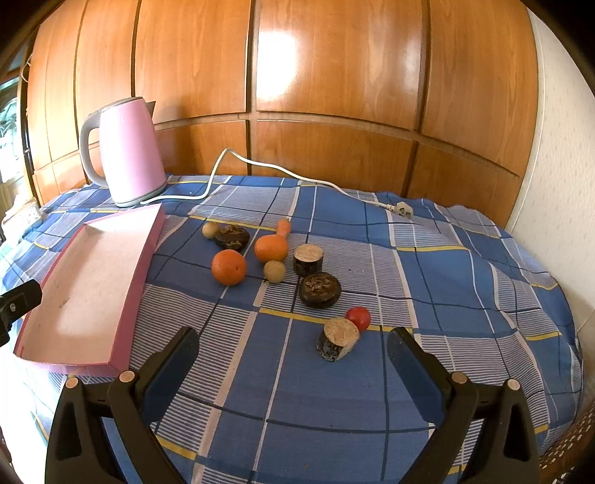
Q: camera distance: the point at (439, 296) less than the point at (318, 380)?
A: No
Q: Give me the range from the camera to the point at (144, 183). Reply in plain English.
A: Close to 39.5cm.
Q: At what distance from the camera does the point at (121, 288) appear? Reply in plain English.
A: Looks like 21.7cm.
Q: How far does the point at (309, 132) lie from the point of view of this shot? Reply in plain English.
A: Close to 44.9cm.
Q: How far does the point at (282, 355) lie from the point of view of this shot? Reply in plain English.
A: Close to 18.4cm.
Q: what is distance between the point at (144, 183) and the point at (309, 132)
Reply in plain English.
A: Close to 37.9cm.
